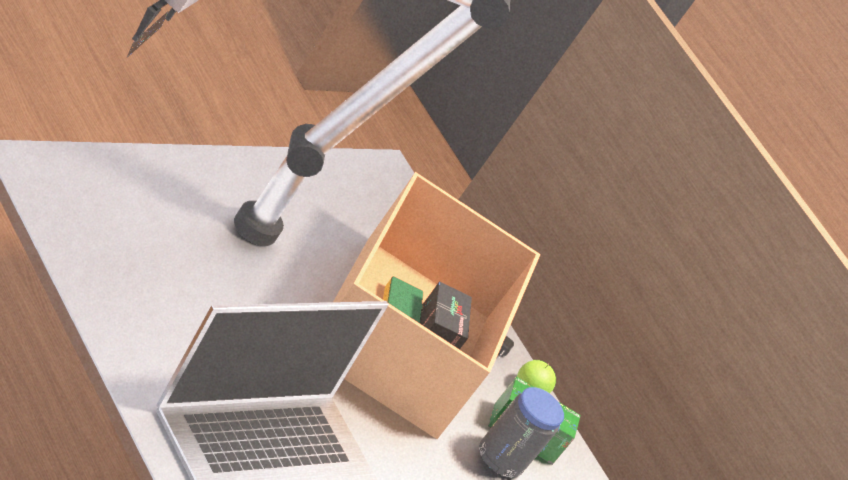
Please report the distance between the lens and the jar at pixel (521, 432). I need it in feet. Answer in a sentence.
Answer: The z-distance from the camera to the jar at pixel (521, 432) is 12.0 feet.
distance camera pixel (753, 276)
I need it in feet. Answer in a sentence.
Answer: Seen from the camera, pixel (753, 276) lies at a depth of 12.9 feet.
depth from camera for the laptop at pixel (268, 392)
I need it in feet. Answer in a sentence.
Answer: The z-distance from the camera to the laptop at pixel (268, 392) is 11.5 feet.
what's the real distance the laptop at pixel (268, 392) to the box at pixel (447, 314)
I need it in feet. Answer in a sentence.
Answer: The Euclidean distance from the laptop at pixel (268, 392) to the box at pixel (447, 314) measures 1.4 feet.
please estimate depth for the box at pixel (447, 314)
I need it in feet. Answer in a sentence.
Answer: In camera coordinates, the box at pixel (447, 314) has a depth of 12.5 feet.
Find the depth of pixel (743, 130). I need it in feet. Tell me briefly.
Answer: The range from the camera to pixel (743, 130) is 13.0 feet.
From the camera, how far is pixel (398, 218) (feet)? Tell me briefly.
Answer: In camera coordinates, pixel (398, 218) has a depth of 12.9 feet.
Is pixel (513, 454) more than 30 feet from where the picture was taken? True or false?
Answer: false
